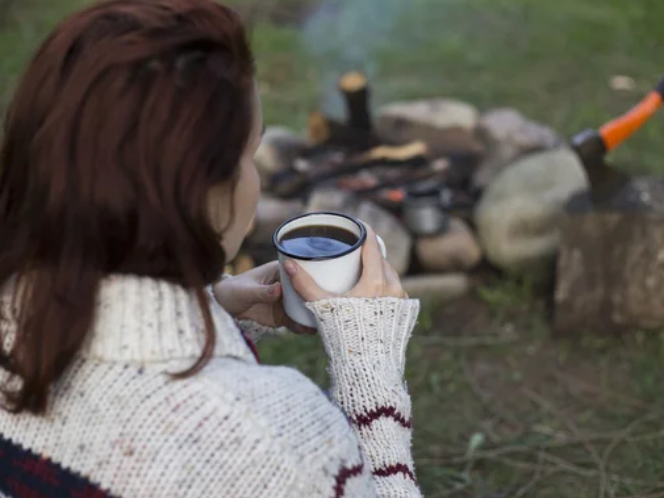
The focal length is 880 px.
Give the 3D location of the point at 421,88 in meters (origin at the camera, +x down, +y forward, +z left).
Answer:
(-1.03, 5.60, -0.57)

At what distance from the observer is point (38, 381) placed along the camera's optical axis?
1247mm

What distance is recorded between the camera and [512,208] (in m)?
3.78

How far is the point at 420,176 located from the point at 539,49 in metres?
2.40

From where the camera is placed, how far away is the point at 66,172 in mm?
1171

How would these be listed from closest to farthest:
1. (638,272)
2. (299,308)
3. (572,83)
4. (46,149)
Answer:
1. (46,149)
2. (299,308)
3. (638,272)
4. (572,83)

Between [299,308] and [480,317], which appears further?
[480,317]

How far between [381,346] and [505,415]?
5.46 ft

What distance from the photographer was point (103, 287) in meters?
1.25

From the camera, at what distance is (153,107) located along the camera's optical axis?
1152 millimetres

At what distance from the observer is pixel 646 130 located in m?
4.87

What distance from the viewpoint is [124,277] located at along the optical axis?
49.2 inches

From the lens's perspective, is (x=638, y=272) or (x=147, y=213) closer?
(x=147, y=213)

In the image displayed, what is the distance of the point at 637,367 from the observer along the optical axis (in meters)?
3.32

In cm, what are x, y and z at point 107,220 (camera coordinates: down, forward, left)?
(-4, 119, 30)

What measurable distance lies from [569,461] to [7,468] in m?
2.11

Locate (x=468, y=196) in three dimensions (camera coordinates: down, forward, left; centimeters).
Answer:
(-25, 422, -66)

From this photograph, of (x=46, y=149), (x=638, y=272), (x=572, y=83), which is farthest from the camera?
(x=572, y=83)

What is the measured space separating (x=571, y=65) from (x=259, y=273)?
436 centimetres

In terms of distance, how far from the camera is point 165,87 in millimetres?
1154

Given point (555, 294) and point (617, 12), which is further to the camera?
point (617, 12)

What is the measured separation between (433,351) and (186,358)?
2.39 meters

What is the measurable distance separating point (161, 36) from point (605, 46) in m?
5.33
